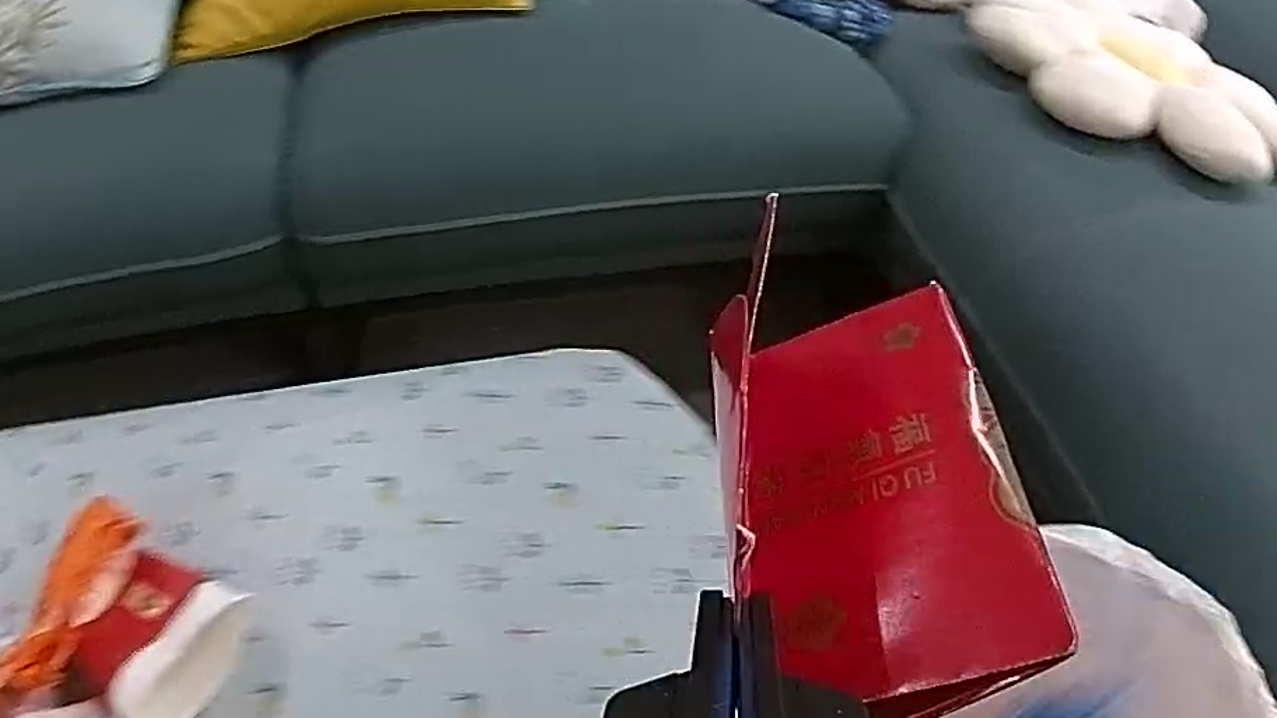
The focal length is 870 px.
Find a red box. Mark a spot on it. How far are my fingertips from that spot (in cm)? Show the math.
Where the fingertips would meet: pixel (735, 616), depth ≈ 13.1 cm
Red box: pixel (877, 514), depth ≈ 14.5 cm
Ahead = object depth - fingertip depth = 14.5 - 13.1 = 1.4 cm
Right of the fingertips ≈ 2.4 cm
Down from the fingertips ≈ -1.4 cm
Total distance = sqrt(ahead^2 + right^2 + down^2) = sqrt(1.4^2 + 2.4^2 + (-1.4)^2) = 3.1 cm
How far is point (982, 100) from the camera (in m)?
0.984
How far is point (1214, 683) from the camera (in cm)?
43.5
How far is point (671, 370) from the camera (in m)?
1.159
